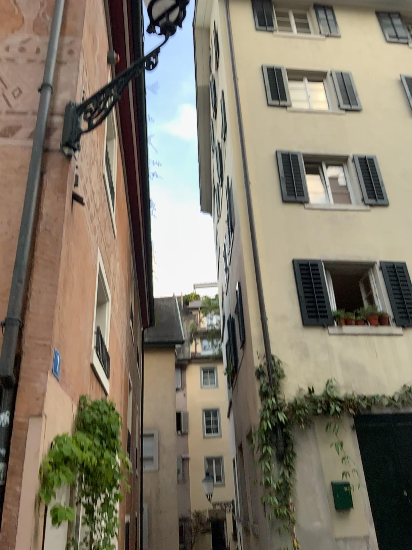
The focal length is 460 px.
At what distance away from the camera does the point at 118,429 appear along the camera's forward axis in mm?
3986

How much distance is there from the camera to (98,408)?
381 centimetres

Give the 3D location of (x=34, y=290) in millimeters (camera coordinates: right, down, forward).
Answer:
(-1033, 99, 2760)

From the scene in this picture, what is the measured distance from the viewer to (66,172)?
334 cm

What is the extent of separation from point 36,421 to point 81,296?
1.58 metres

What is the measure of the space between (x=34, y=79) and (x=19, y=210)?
1253mm

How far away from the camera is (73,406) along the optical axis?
139 inches

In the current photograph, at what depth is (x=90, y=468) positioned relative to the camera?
3.26 meters

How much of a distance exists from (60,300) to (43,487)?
1124mm

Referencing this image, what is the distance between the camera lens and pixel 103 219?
4320mm

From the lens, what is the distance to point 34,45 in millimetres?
3801

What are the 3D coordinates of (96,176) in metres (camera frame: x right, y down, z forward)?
(-0.99, -0.87, 4.14)

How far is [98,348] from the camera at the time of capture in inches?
160

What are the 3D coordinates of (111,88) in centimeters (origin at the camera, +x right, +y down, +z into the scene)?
(-68, -131, 327)

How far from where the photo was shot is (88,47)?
154 inches
